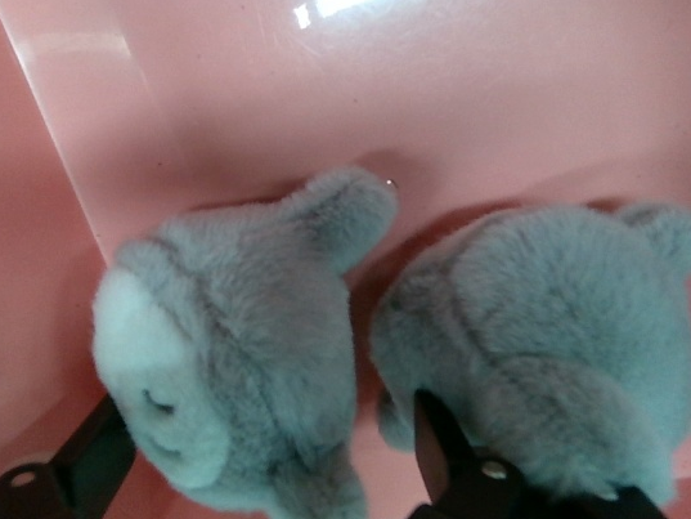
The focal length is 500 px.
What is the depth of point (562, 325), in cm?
12.2
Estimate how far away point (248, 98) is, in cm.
16.8
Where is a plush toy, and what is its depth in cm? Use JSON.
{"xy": [541, 318], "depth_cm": 12.4}
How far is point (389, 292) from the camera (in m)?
0.161
